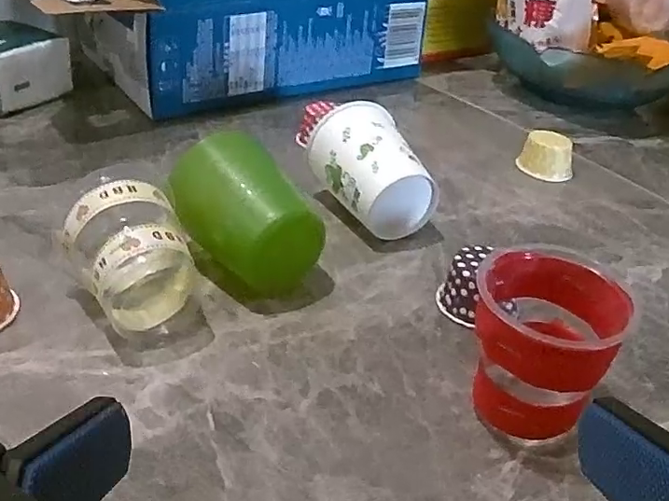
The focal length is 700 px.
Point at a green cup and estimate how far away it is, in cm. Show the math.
Position in the image: (246, 216)
Edges: (192, 147), (299, 282)
Size in pixels = sqrt((299 - 192)^2 + (282 - 147)^2) = 172 px
Physical size: about 9.8 cm
Distance from the camera = focal length * physical size / size in pixels = 700 * 9.8 / 172 = 39.9 cm
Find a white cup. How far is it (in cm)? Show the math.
Position in the image: (360, 153)
Edges: (327, 114), (422, 226)
Size in pixels = sqrt((422 - 327)^2 + (226 - 114)^2) = 147 px
Physical size: about 9.6 cm
Distance from the camera = focal length * physical size / size in pixels = 700 * 9.6 / 147 = 45.7 cm
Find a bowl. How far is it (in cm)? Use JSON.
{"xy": [567, 77], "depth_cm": 63.8}
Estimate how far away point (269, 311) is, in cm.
37.5
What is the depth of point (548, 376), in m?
0.274
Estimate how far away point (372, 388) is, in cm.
33.2
